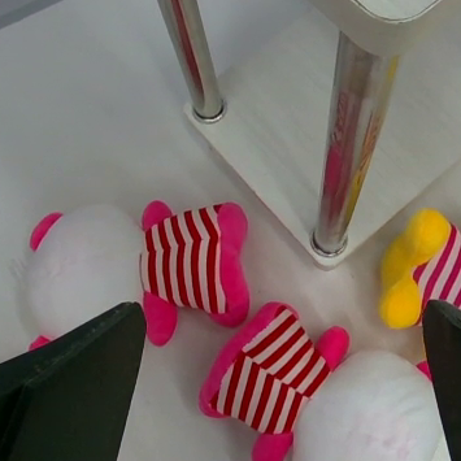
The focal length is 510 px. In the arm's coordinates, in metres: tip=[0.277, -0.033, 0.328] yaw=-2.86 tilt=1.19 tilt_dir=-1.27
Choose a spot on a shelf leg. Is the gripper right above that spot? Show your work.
Shelf leg: pixel (349, 146)
Where the gripper would land: (302, 377)
Gap right in the picture ≈ 0.027 m
Gap up in the picture ≈ 0.091 m
Picture right, in the arm's axes = (cos(yaw), sin(yaw)) = (cos(-2.86), sin(-2.86)) = (-0.961, -0.278)
Picture up, in the arm's axes = (-sin(yaw), cos(yaw)) = (0.278, -0.961)
Move = gap right × picture right + gap up × picture up = 0.027 × (-0.961, -0.278) + 0.091 × (0.278, -0.961) = (-0.001, -0.095) m
Target = tip + move = (0.277, -0.033) + (-0.001, -0.095) = (0.276, -0.128) m
Length of the move = √((-0.001)² + (-0.095)²) = 0.095 m
Lined up (within 0.02 m)? 0.095 ≥ 0.02, so no
